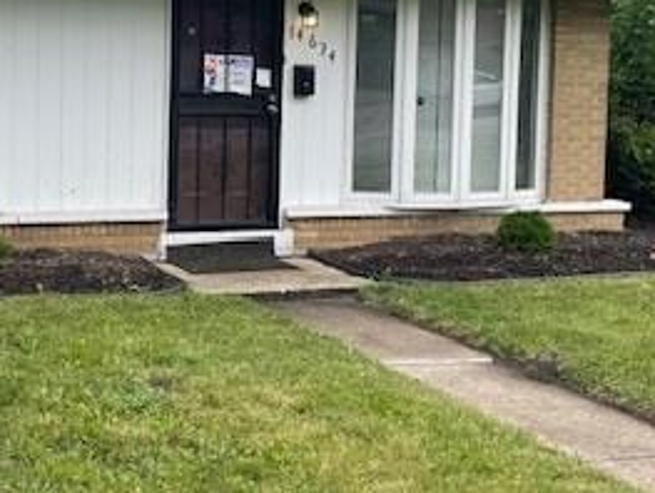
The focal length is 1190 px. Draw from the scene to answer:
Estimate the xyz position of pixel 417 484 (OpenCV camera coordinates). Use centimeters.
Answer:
(31, 85, 448)

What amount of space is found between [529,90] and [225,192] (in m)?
2.80

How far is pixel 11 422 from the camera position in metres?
4.81

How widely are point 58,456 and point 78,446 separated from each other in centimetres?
16

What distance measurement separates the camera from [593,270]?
9.45 meters

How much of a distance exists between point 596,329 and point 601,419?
1568mm

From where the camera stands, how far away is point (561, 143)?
1052 centimetres

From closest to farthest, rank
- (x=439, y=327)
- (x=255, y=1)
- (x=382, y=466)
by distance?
(x=382, y=466), (x=439, y=327), (x=255, y=1)

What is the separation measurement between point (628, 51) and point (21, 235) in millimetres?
6911

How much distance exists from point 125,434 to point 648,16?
9.06 m

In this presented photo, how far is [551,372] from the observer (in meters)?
6.54

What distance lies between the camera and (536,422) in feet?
18.7

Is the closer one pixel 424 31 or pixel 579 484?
pixel 579 484

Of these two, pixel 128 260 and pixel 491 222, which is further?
pixel 491 222

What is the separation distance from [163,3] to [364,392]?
166 inches

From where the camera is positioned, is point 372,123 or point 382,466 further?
point 372,123

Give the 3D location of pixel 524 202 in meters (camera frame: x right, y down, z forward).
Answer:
(1.63, -0.38, 10.36)

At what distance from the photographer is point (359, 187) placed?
9.82 meters

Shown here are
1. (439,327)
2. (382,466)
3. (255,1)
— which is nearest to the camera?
(382,466)

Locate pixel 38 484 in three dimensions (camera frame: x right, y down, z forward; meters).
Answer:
(-1.02, 0.84, 4.17)

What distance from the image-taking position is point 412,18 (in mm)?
9656

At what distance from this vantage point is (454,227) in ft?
33.5

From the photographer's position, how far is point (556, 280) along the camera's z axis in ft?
29.5
